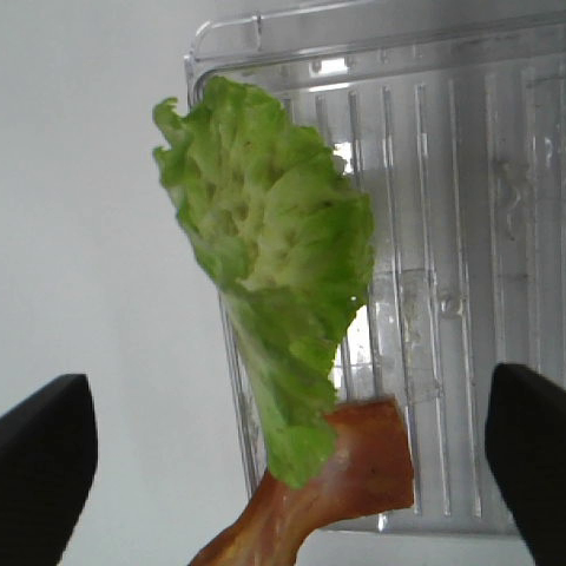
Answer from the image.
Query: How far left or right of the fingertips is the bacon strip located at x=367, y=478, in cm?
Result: 3.1 right
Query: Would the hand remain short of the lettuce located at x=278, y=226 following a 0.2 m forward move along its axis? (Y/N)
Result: N
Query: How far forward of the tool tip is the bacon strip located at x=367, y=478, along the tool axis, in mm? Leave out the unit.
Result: 73
